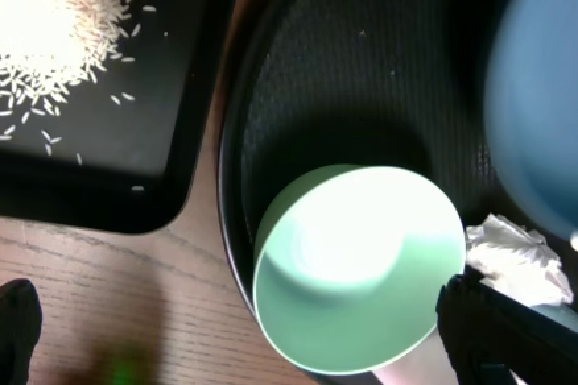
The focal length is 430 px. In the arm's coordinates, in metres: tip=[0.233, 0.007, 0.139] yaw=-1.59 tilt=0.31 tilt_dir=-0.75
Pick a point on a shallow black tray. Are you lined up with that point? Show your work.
Shallow black tray: at (122, 194)
Going straight down, the gripper lands at: (186, 160)
Offset right in the picture ≈ -0.034 m
Offset up in the picture ≈ -0.024 m
Picture right, in the arm's axes = (cos(yaw), sin(yaw)) = (cos(-1.59), sin(-1.59)) = (-0.019, -1.000)
Picture up, in the arm's axes = (-sin(yaw), cos(yaw)) = (1.000, -0.019)
Move = offset right × picture right + offset up × picture up = -0.034 × (-0.019, -1.000) + (-0.024) × (1.000, -0.019) = (-0.023, 0.034) m
Goal = tip + move = (0.233, 0.007) + (-0.023, 0.034) = (0.210, 0.041) m
Length of the move = √((-0.023)² + 0.034²) = 0.041 m
Lined up (within 0.02 m)? 0.041 ≥ 0.02, so no
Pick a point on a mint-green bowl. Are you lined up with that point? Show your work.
Mint-green bowl: at (362, 244)
Going straight down, the gripper lands at: (186, 160)
Offset right in the picture ≈ 0.111 m
Offset up in the picture ≈ -0.065 m
Picture right, in the arm's axes = (cos(yaw), sin(yaw)) = (cos(-1.59), sin(-1.59)) = (-0.019, -1.000)
Picture up, in the arm's axes = (-sin(yaw), cos(yaw)) = (1.000, -0.019)
Move = offset right × picture right + offset up × picture up = 0.111 × (-0.019, -1.000) + (-0.065) × (1.000, -0.019) = (-0.067, -0.110) m
Goal = tip + move = (0.233, 0.007) + (-0.067, -0.110) = (0.166, -0.103) m
Length of the move = √((-0.067)² + (-0.110)²) = 0.129 m
Lined up (within 0.02 m)? 0.129 ≥ 0.02, so no
